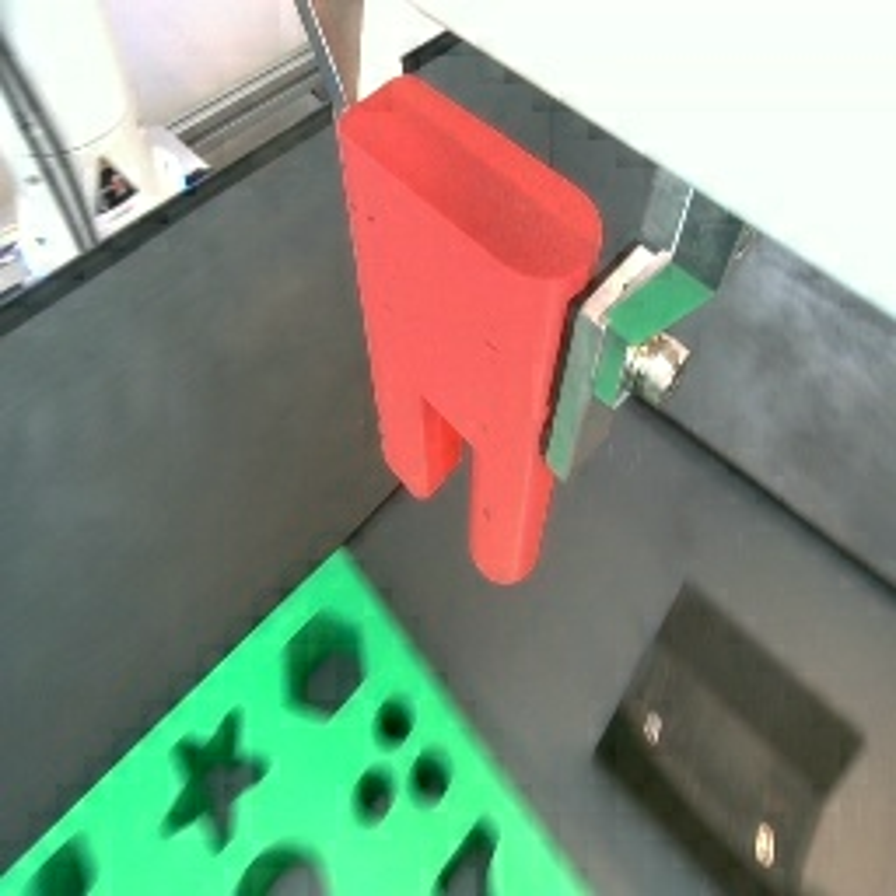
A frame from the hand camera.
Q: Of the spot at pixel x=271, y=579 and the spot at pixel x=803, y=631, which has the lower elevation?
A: The spot at pixel x=803, y=631
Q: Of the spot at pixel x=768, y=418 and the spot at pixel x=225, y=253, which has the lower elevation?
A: The spot at pixel x=768, y=418
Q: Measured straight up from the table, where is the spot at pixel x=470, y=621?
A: 0.0 cm
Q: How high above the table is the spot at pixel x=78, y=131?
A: 16.2 cm
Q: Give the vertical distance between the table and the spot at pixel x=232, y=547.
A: 4.7 cm
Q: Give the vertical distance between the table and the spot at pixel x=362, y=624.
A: 5.0 cm
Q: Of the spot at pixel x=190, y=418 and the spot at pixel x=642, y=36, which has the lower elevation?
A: The spot at pixel x=190, y=418
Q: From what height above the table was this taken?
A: 37.1 cm
